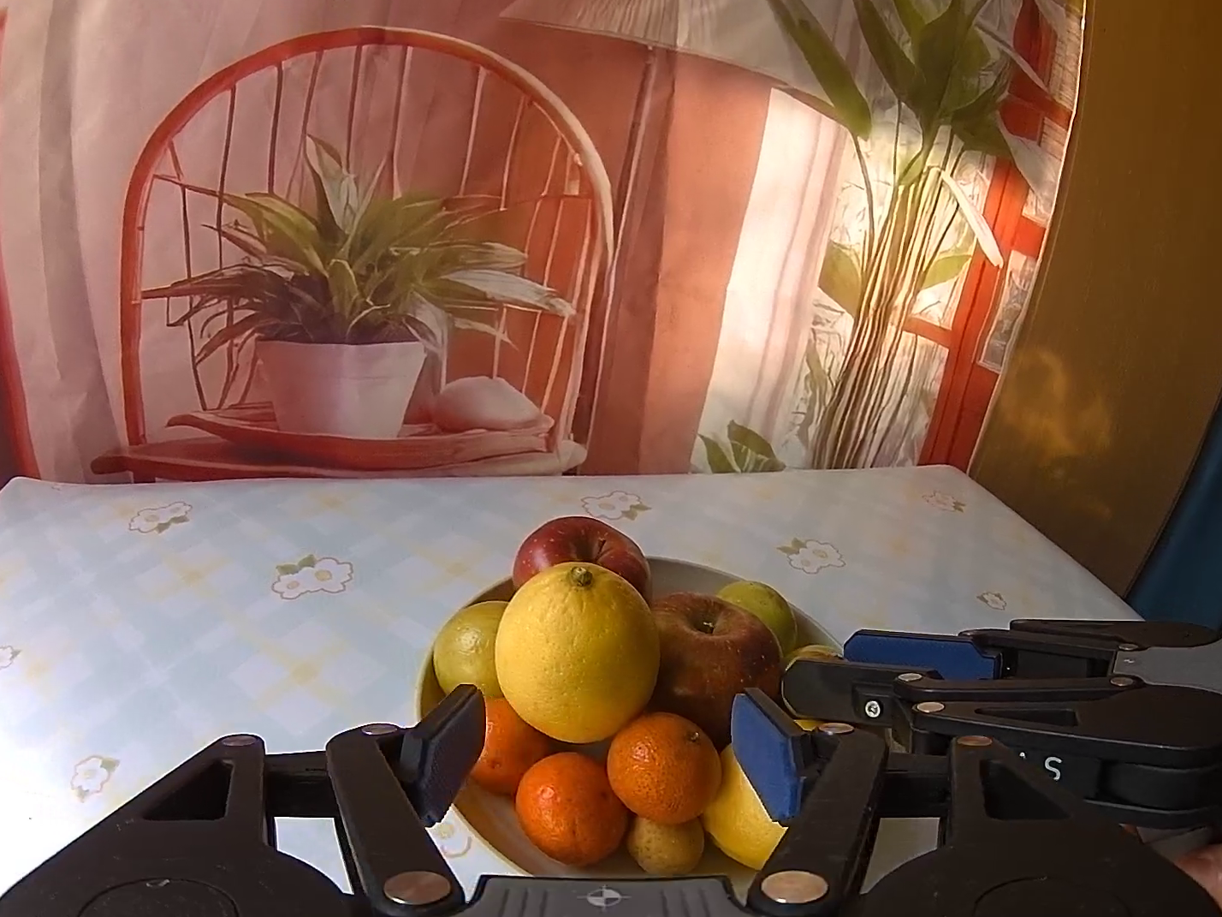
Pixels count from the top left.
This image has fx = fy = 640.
1. What's the large yellow citrus at (x=577, y=646)'s width (mm)? Just the number.
54
2. How far into the scene is the large yellow citrus at (x=577, y=646), counting from the camera (mm)? Just the number.
192
3. Report the depth value at the bowl. Answer in mm. Just the number.
207
4. Next, the distance between the large yellow citrus at (x=577, y=646) and the bowl at (x=487, y=812). Answer in mm. Just the number.
72
5. Find the distance between the tangerine at (x=662, y=762) and the camera. Answer in mm. Just the number.
191
